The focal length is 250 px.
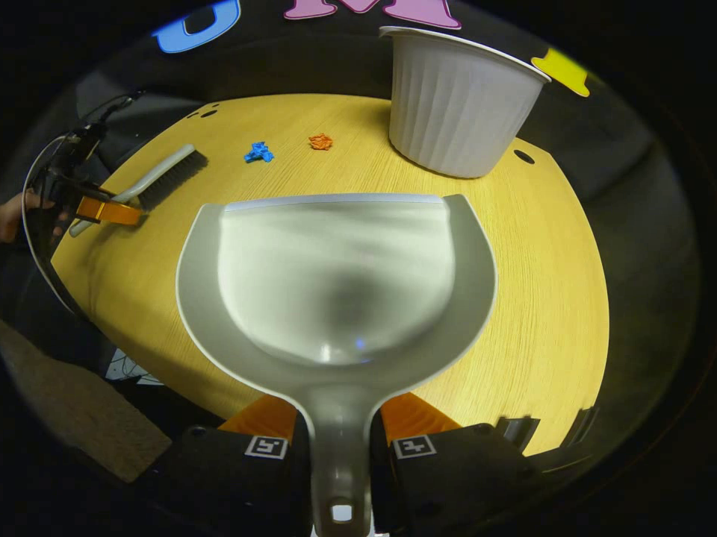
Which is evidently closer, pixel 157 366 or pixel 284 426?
pixel 284 426

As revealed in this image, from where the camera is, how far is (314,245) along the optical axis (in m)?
0.170

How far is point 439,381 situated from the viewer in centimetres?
18.8

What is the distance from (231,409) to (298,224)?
19.9 cm

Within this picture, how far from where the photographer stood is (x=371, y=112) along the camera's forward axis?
43.7 centimetres

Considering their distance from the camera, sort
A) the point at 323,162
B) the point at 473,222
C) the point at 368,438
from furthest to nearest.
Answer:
1. the point at 323,162
2. the point at 473,222
3. the point at 368,438

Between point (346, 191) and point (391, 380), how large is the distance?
0.256 metres

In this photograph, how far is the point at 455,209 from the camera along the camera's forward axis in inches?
6.75

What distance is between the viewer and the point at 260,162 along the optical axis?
1.062 ft

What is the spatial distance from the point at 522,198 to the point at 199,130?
747 millimetres

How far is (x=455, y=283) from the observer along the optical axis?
0.162 m

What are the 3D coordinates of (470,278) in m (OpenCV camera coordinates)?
(0.077, 0.007, 0.151)

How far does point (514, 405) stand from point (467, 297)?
0.560 feet

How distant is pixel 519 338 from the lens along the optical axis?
0.207 metres

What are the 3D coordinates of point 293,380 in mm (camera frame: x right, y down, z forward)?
(-37, 74, 121)

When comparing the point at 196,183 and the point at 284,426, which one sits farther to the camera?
the point at 196,183

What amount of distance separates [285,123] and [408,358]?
520 mm

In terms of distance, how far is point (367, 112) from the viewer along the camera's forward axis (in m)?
0.432

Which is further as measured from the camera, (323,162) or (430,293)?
(323,162)

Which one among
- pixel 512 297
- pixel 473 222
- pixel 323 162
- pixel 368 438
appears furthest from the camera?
pixel 323 162

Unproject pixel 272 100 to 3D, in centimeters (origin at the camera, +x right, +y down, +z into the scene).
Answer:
(-23.5, -56.3, 49.5)

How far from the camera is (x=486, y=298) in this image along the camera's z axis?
131 millimetres

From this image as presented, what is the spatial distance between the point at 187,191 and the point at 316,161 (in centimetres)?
21.6
